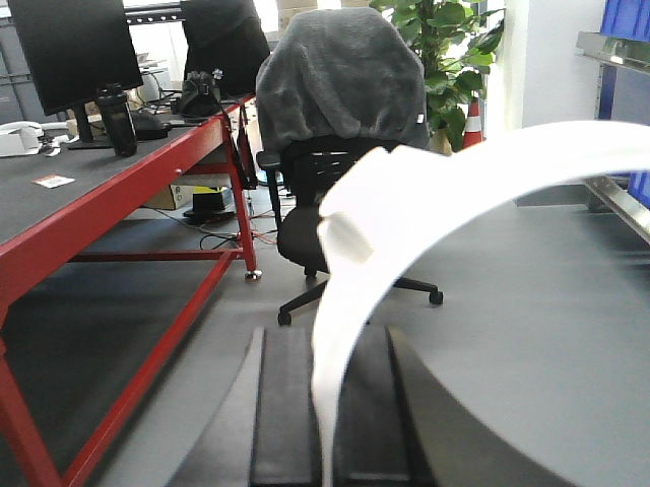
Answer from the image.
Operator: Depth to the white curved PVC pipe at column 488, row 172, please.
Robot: 0.09 meters
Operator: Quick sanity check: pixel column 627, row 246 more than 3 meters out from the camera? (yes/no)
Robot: no
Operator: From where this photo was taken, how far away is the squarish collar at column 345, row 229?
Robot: 0.10 meters
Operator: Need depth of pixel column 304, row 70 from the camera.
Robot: 1.86 meters
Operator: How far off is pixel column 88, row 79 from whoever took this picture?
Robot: 1.60 meters
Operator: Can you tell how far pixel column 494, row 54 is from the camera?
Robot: 2.84 meters
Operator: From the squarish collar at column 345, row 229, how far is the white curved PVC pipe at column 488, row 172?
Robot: 0.03 meters
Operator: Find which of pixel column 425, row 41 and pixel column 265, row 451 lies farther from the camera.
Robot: pixel column 425, row 41
